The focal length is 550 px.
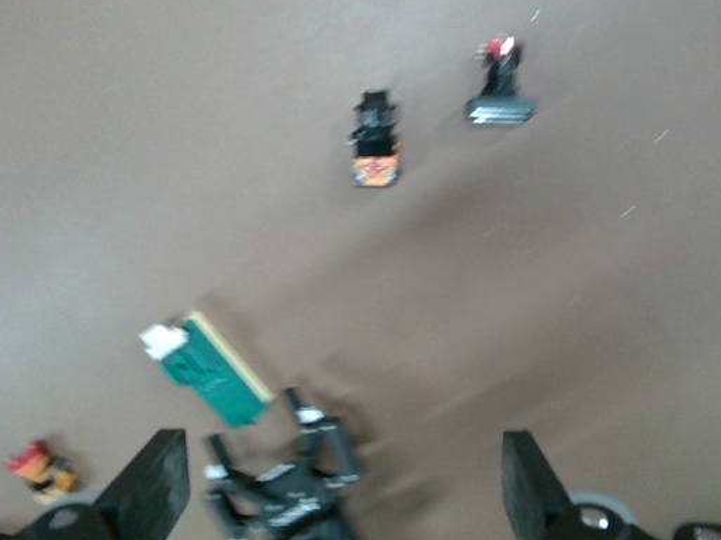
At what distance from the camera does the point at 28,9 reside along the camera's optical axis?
46.1 centimetres

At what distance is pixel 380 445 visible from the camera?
579mm

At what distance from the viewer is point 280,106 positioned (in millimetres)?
467

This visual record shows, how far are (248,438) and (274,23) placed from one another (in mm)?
416

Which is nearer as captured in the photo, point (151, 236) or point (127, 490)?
point (127, 490)

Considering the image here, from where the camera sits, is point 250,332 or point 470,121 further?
point 250,332

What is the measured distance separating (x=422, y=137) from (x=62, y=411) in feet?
1.604

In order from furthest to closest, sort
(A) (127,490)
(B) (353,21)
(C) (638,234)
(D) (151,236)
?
(D) (151,236), (C) (638,234), (B) (353,21), (A) (127,490)

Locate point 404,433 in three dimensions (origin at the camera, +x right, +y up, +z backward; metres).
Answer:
(0.046, -0.170, -0.571)

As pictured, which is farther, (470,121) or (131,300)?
(131,300)

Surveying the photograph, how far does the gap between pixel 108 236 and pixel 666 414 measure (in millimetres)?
572

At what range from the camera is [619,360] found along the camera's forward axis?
1.692 feet

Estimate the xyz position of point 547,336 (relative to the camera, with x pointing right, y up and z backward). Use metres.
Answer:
(0.178, -0.063, -0.515)

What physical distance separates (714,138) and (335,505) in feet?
1.615

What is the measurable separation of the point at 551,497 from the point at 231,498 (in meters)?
0.542

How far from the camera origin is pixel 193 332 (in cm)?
52.4

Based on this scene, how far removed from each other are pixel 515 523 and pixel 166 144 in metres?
0.448

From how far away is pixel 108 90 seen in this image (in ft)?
1.570

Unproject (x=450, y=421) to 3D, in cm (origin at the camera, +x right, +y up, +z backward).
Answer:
(9.2, -15.5, -55.9)

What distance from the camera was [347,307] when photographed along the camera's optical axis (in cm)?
52.6

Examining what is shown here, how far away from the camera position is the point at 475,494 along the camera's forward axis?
58.8 centimetres

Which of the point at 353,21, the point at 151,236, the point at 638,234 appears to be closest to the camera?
the point at 353,21

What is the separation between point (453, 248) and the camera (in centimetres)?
49.5
